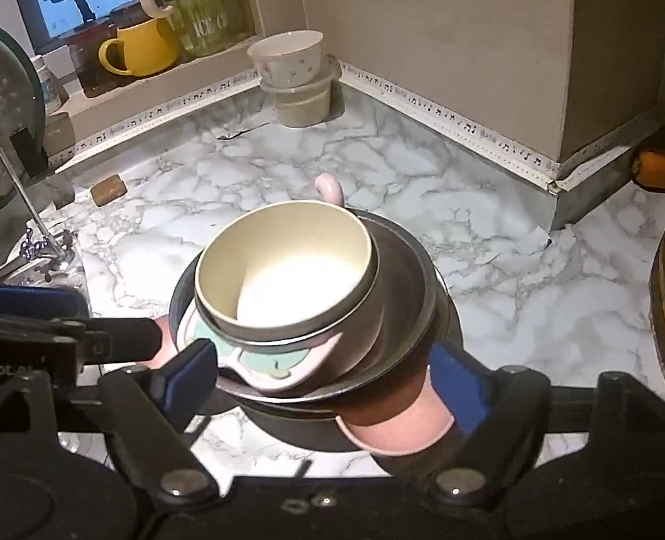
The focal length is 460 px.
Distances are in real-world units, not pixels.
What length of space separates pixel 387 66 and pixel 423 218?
221mm

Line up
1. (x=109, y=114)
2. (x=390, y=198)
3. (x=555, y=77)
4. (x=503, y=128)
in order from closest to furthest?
(x=555, y=77) < (x=503, y=128) < (x=390, y=198) < (x=109, y=114)

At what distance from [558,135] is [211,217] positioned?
0.383 meters

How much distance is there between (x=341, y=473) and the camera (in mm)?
293

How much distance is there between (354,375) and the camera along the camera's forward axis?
0.264 metres

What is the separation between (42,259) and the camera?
0.532 metres

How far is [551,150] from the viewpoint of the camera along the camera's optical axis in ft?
1.283

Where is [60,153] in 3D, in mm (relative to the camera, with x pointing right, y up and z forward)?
(-393, 162, 575)

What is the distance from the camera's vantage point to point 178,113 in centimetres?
63.7

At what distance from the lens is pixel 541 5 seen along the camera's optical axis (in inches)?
12.27

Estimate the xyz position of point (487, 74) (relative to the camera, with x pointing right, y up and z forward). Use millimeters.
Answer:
(154, 190, 412)

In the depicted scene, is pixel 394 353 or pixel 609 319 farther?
pixel 609 319

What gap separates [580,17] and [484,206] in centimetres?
22.2

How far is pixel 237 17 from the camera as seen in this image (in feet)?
2.047

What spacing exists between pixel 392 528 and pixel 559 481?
0.080ft

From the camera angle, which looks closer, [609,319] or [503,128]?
[609,319]

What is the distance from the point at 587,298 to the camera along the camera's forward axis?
36.5 cm

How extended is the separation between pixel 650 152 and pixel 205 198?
0.538m

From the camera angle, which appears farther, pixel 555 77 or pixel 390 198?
pixel 390 198

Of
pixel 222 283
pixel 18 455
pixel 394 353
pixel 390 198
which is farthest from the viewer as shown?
pixel 390 198

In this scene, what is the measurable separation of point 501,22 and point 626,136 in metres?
0.207

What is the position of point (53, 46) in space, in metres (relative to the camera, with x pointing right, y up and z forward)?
(-0.429, 0.333, 0.560)

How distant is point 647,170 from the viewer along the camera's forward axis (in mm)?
438
